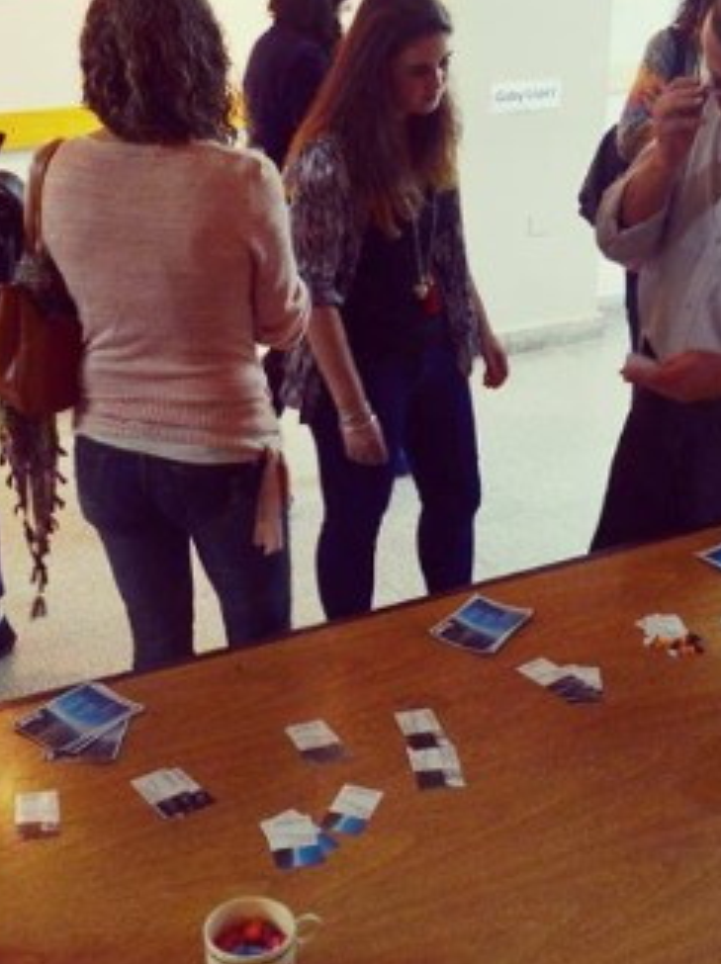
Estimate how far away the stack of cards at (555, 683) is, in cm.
182.0
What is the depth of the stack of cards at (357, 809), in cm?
157.5
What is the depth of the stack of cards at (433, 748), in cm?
167.6
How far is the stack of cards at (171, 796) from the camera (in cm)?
159.6
